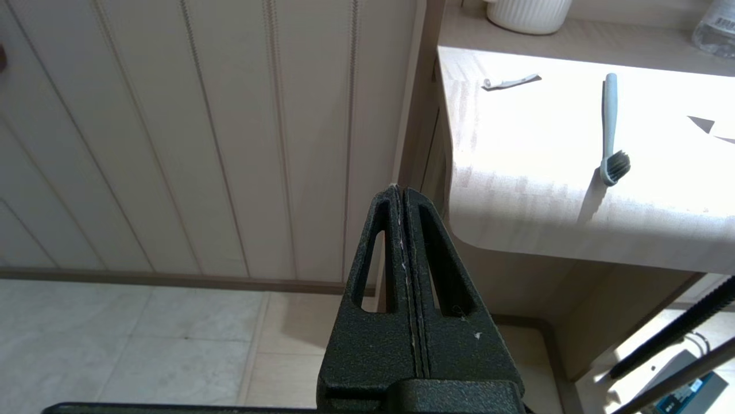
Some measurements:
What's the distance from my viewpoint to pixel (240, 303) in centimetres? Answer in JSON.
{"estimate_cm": 108.2}
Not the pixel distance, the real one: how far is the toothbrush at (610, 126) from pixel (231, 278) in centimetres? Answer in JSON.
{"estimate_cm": 103.5}
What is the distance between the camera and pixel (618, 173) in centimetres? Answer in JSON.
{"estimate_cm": 29.8}
